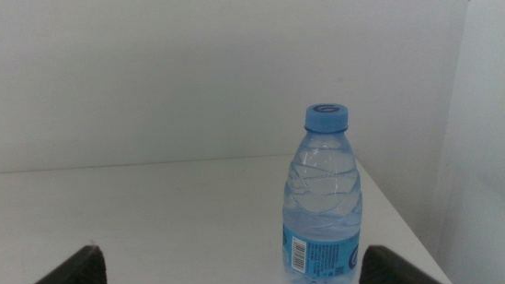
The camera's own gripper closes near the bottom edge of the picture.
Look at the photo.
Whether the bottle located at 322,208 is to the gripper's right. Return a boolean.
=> True
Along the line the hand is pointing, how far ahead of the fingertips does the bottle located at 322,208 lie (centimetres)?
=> Around 20.4cm.
